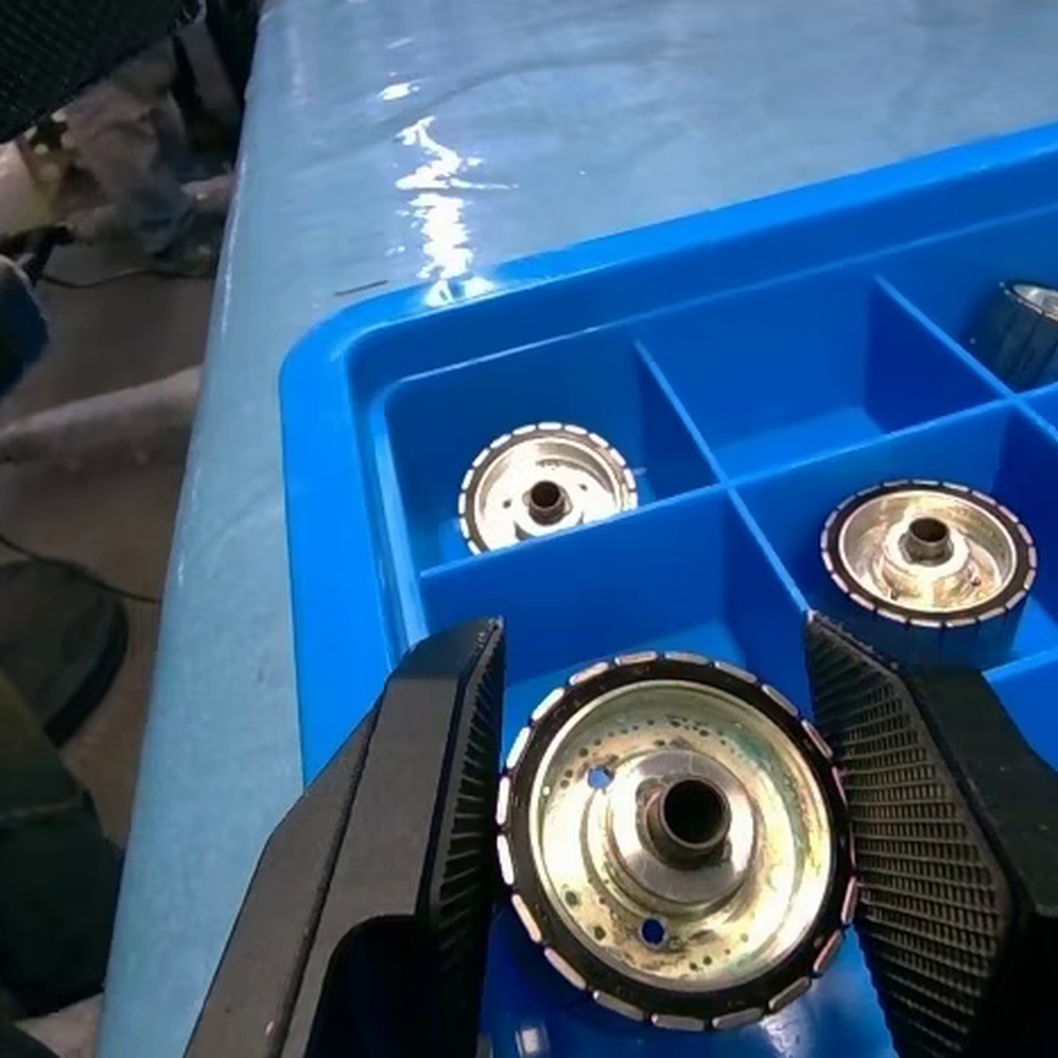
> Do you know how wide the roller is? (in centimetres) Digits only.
3.6
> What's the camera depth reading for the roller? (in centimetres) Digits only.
9.0
